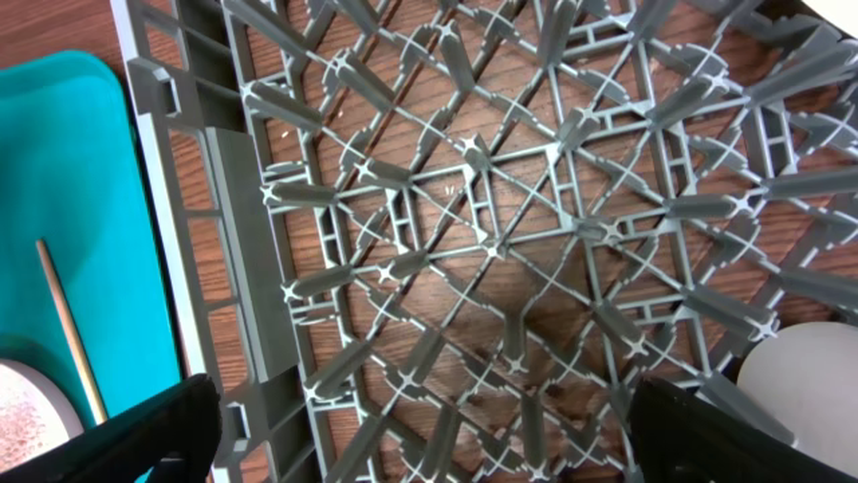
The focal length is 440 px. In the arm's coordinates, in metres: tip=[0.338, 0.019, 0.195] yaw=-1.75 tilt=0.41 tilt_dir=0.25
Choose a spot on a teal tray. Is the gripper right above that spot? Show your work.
Teal tray: pixel (73, 195)
Spot straight below the gripper: (478, 275)
Error right in the image ≈ -0.335 m
Error up in the image ≈ 0.053 m
Image right, in the arm's axes = (cos(yaw), sin(yaw)) = (cos(-1.75), sin(-1.75)) = (-0.178, -0.984)
Image up, in the arm's axes = (-sin(yaw), cos(yaw)) = (0.984, -0.178)
Move = error right × image right + error up × image up = -0.335 × (-0.178, -0.984) + 0.053 × (0.984, -0.178) = (0.112, 0.320) m
Goal = tip + move = (0.338, 0.019) + (0.112, 0.320) = (0.450, 0.339) m
Distance to move = √(0.112² + 0.320²) = 0.339 m
Lined up (within 0.02 m)? 0.339 ≥ 0.02, so no
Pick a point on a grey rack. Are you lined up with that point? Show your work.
Grey rack: pixel (207, 101)
Spot straight below the gripper: (478, 275)
Error right in the image ≈ -0.169 m
Error up in the image ≈ 0.110 m
Image right, in the arm's axes = (cos(yaw), sin(yaw)) = (cos(-1.75), sin(-1.75)) = (-0.178, -0.984)
Image up, in the arm's axes = (-sin(yaw), cos(yaw)) = (0.984, -0.178)
Move = error right × image right + error up × image up = -0.169 × (-0.178, -0.984) + 0.110 × (0.984, -0.178) = (0.138, 0.147) m
Goal = tip + move = (0.338, 0.019) + (0.138, 0.147) = (0.476, 0.166) m
Distance to move = √(0.138² + 0.147²) = 0.202 m
Lined up (within 0.02 m)? 0.202 ≥ 0.02, so no
